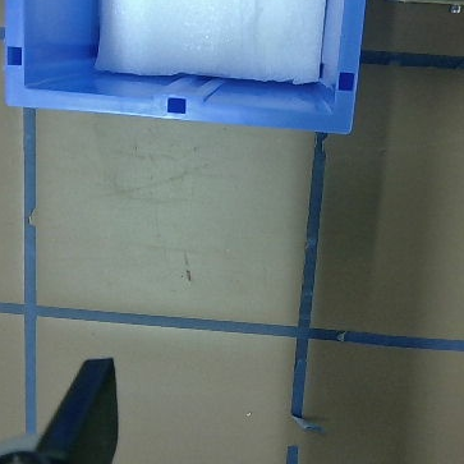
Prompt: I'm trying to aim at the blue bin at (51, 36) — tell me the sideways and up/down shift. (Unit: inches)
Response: 5.4 inches to the left, then 4.3 inches up

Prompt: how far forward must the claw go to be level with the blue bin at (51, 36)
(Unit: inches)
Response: 8.9 inches

